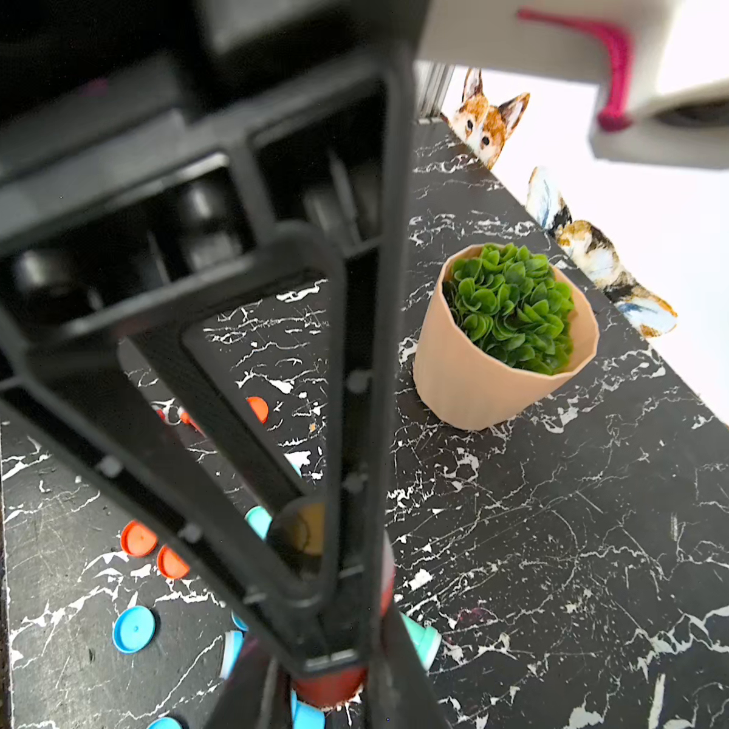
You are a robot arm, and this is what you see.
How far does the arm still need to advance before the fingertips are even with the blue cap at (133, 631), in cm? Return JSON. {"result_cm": 11.4}
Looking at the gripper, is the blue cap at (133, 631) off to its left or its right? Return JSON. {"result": "left"}
